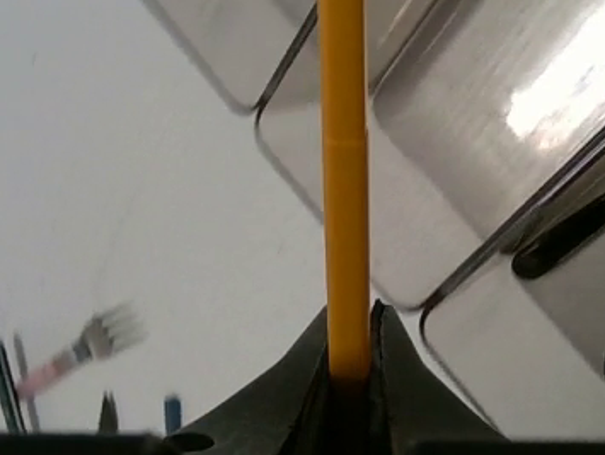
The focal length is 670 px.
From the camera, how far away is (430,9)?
224 mm

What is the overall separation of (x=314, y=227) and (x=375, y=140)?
5.2 centimetres

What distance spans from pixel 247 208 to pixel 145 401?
166 mm

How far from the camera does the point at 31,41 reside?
0.390 metres

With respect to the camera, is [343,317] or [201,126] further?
[201,126]

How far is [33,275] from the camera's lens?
1.507 feet

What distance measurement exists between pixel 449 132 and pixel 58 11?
9.27 inches

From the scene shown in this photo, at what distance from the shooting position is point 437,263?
24.9 centimetres

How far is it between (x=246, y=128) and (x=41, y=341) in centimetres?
26.4

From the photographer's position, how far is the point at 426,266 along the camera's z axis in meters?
0.253

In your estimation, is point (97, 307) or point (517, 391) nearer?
point (517, 391)

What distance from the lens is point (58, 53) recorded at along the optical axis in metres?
0.375

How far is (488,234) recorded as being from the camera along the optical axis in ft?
0.757

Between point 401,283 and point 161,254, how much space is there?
0.151 metres

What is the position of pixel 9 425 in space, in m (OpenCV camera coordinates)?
(-0.214, 0.146, 0.514)

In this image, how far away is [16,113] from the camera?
0.419 m

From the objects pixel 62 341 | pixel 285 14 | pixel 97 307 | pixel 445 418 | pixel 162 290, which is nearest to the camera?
pixel 445 418

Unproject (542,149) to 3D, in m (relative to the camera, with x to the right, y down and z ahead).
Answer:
(0.078, -0.026, 0.210)

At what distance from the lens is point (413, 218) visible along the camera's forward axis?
251 millimetres

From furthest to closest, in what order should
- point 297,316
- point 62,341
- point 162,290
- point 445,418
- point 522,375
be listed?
point 62,341
point 162,290
point 297,316
point 522,375
point 445,418

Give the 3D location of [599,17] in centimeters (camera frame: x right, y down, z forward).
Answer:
(8.7, -6.2, 18.8)

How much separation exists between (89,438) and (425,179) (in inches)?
8.55
